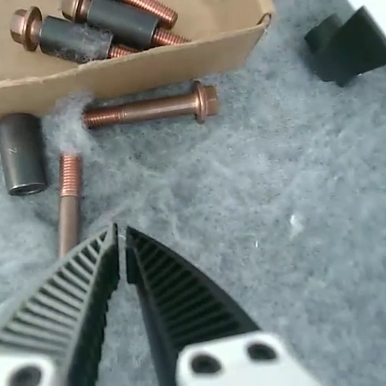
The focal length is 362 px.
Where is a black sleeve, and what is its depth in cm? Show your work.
Location: (22, 153)
Endpoints: (16, 113), (28, 194)
Size in the image = sqrt((28 - 16)^2 + (194 - 113)^2) = 82 px
Actual size ≈ 3.8 cm
Depth = focal length * actual size / size in the image = 362 * 3.8 / 82 = 16.8 cm
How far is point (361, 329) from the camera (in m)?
0.167
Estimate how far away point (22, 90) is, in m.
0.156
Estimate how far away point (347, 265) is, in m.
0.174
